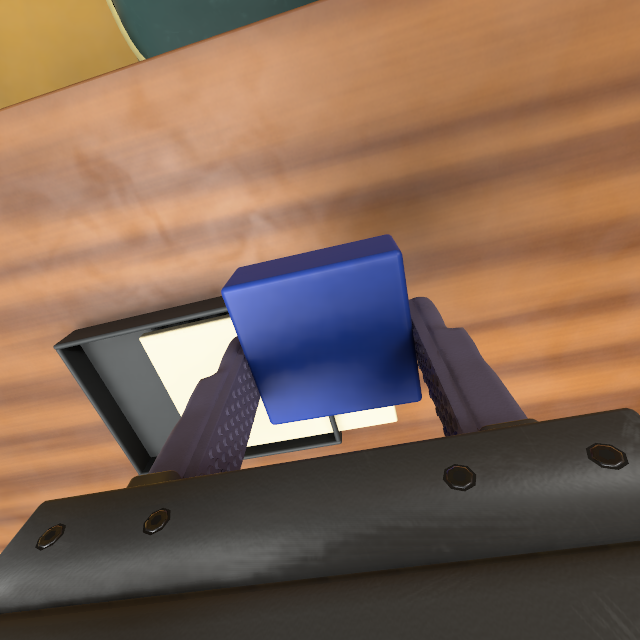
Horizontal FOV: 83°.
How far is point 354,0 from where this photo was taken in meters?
0.185

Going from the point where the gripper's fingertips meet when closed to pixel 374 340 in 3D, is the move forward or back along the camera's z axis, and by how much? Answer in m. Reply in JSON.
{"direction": "back", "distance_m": 0.024}

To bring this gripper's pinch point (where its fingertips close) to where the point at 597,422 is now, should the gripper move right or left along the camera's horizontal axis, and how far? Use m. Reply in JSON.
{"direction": "right", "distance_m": 0.039}

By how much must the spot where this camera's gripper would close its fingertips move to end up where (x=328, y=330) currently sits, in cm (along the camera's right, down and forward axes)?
(-0.2, -0.3, -2.6)

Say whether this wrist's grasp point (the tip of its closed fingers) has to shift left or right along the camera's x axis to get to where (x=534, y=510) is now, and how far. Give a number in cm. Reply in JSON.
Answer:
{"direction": "right", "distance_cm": 2.3}

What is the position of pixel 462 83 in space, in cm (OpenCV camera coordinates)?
(7.9, -13.1, 19.9)

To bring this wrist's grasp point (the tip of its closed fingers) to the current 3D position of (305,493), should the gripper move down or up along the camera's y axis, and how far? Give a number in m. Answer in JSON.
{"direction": "down", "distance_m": 0.021}

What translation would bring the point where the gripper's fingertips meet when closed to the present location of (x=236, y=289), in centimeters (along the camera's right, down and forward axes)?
(-3.3, -1.7, -3.1)

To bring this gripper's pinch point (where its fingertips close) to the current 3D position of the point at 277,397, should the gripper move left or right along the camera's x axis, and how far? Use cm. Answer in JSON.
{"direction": "left", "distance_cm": 2.2}

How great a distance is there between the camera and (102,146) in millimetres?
219

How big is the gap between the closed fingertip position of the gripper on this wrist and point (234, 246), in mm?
125

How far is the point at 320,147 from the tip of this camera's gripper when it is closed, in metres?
0.127

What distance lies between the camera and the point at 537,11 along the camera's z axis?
18.4cm

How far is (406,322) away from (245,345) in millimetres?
58

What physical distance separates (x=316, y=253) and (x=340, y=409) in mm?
61

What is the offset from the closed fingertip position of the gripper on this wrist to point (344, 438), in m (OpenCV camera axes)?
(0.017, 0.097, 0.166)

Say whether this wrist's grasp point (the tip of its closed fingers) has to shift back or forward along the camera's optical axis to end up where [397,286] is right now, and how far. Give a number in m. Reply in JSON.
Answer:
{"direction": "back", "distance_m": 0.034}

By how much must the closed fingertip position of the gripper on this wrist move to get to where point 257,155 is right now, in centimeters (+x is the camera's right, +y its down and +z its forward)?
(-4.3, -10.7, 6.6)

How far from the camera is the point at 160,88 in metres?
0.205

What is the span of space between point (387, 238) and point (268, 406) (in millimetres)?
79
